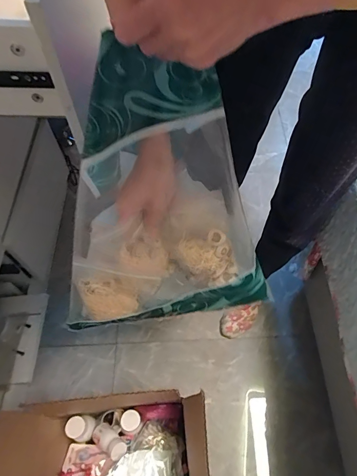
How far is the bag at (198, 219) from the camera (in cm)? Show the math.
Edges: (110, 29), (88, 328)
Actual size ~ 36.2 cm
Size in the image = sqrt((110 - 88)**2 + (328 - 29)**2) = 300 px
Focal length ~ 340 px
Distance from the camera = focal length * actual size / size in the image = 340 * 36.2 / 300 = 41.0 cm
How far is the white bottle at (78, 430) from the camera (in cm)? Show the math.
Edges: (64, 426), (95, 426)
Actual size ~ 6.5 cm
Size in the image = 95 - 64 = 31 px
Distance from the camera = focal length * actual size / size in the image = 340 * 6.5 / 31 = 71.3 cm
